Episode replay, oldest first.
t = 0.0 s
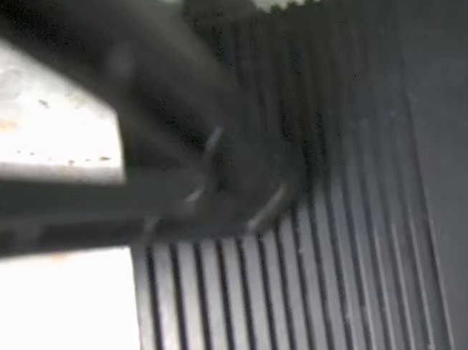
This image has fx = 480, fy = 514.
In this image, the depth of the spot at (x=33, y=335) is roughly 5.0 in.
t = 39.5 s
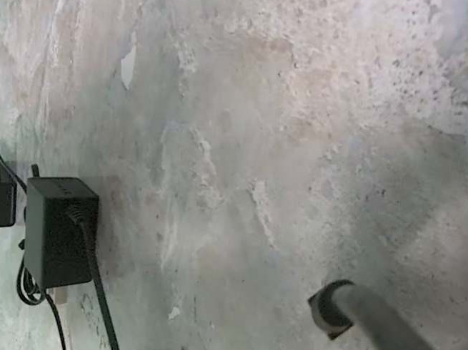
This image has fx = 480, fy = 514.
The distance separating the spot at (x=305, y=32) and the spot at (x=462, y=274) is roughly 3.3 in.
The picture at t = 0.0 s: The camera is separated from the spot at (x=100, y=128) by 5.1 in.
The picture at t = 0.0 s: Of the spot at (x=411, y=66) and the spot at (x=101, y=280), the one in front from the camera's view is the spot at (x=411, y=66).
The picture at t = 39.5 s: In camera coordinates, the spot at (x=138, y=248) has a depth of 10.0 in.
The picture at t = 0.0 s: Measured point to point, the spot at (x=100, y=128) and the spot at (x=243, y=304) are 2.6 in apart.
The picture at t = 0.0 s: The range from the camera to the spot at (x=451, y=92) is 3.1 in.
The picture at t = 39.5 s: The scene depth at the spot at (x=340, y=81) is 5.4 in.
